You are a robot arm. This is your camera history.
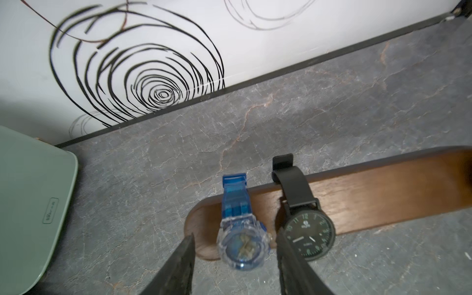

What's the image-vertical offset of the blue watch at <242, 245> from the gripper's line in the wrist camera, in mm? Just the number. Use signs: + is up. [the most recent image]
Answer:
-20
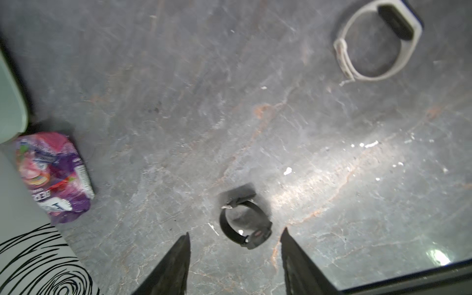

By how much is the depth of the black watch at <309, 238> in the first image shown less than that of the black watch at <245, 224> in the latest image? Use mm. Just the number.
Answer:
128
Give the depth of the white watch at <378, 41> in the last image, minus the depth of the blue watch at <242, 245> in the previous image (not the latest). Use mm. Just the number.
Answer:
56
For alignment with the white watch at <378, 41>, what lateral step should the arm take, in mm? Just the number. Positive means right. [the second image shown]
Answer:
150
